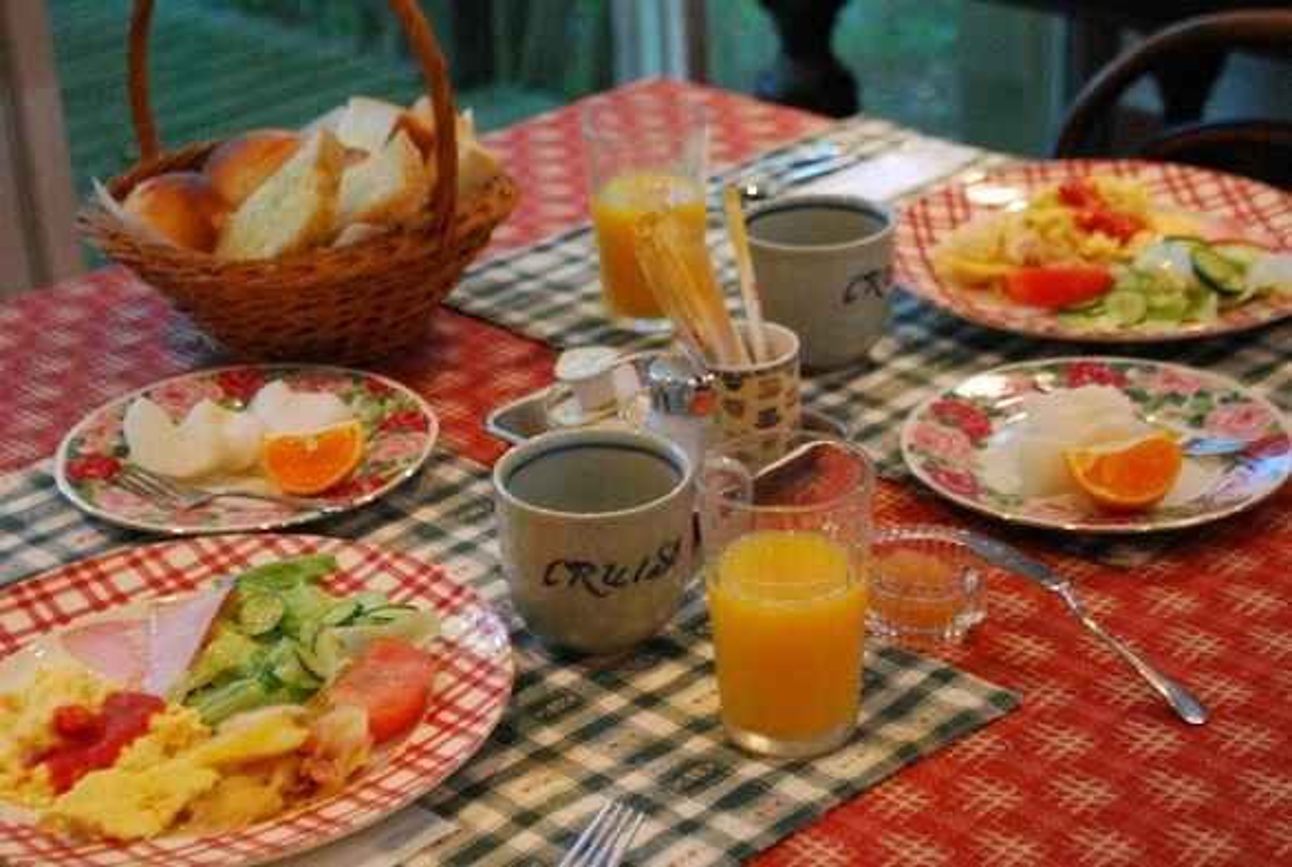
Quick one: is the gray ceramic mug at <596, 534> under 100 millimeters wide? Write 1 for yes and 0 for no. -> 1
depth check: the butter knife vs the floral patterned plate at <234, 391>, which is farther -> The floral patterned plate.
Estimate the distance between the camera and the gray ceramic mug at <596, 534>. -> Approximately 1126 millimeters.
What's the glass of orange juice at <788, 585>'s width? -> Approximately 60 millimeters.
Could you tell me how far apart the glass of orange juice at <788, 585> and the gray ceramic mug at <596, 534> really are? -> Approximately 87 millimeters.
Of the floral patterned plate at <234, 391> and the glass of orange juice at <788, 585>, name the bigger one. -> The floral patterned plate.
